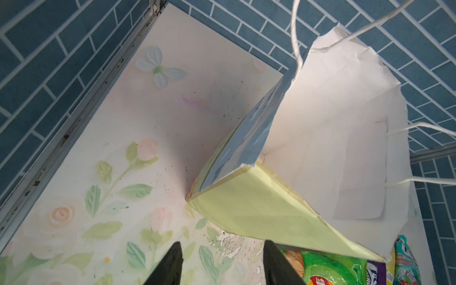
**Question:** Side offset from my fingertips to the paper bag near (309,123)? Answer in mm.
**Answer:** Right: 149 mm.

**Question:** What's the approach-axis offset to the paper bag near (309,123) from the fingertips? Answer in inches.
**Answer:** 8 in.

